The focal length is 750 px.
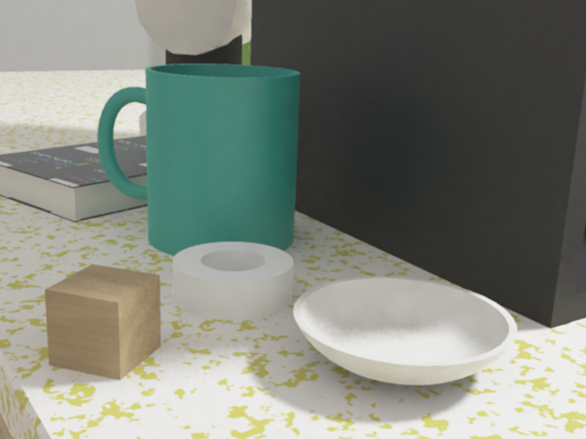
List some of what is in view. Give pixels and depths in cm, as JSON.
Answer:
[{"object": "mug", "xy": [213, 153], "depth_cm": 40.6}, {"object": "block", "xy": [103, 321], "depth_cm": 28.3}, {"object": "bowl", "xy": [404, 328], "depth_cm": 33.3}]

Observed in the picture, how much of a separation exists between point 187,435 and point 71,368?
0.220 feet

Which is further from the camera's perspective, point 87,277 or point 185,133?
point 185,133

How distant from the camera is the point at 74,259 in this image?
41.7 cm

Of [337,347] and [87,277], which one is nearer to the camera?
[337,347]

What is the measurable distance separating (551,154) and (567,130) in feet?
0.045

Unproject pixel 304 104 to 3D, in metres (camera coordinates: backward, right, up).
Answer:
(-0.506, 0.008, 0.078)

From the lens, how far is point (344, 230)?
48.3 centimetres

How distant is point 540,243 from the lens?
1.141ft

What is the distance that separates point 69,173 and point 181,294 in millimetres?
201

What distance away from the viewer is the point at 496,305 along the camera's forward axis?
1.053 feet

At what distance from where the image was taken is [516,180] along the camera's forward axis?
0.356 m

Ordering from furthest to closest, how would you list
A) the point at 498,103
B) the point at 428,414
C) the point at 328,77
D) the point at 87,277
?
1. the point at 328,77
2. the point at 498,103
3. the point at 87,277
4. the point at 428,414

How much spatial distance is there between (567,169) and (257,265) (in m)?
0.155

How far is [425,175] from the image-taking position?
1.346 ft

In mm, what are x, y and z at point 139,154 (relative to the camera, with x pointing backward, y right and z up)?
(-586, -120, 51)

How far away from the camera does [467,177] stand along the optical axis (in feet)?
1.258

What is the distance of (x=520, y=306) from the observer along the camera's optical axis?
363mm
